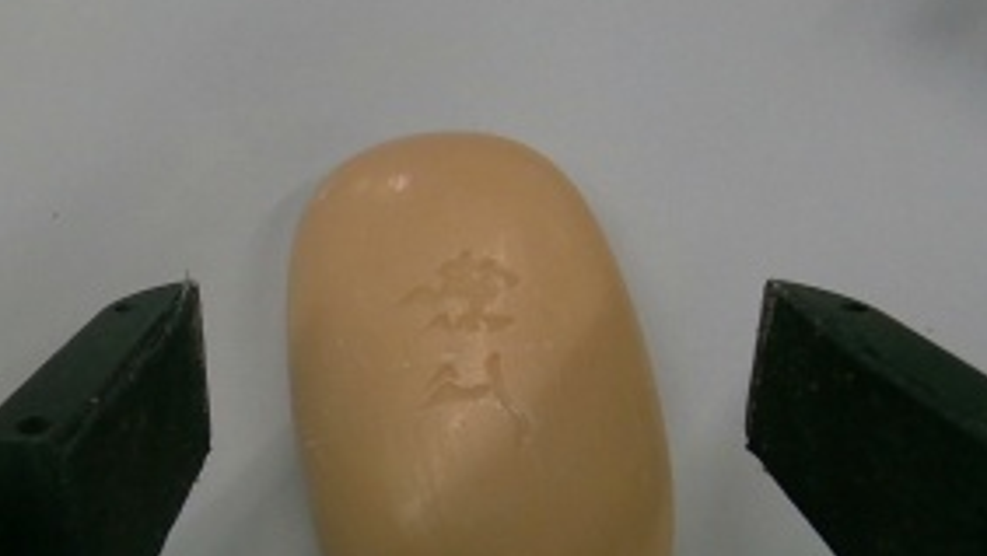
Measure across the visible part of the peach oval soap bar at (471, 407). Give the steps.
True size ≈ 5.6 cm
Edge pixels: (302, 440), (650, 374)
Apparent size = √((650 − 302)² + (440 − 374)²) = 354 px
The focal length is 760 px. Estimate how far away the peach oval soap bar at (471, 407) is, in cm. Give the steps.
Depth = focal length × true size ÷ apparent size = 760 × 5.6 ÷ 354 = 12.0 cm
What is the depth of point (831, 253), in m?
0.151
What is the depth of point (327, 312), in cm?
12.5
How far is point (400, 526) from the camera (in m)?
0.110
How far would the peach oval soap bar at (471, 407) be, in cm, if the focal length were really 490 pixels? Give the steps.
Depth = focal length × true size ÷ apparent size = 490 × 5.6 ÷ 354 = 7.8 cm
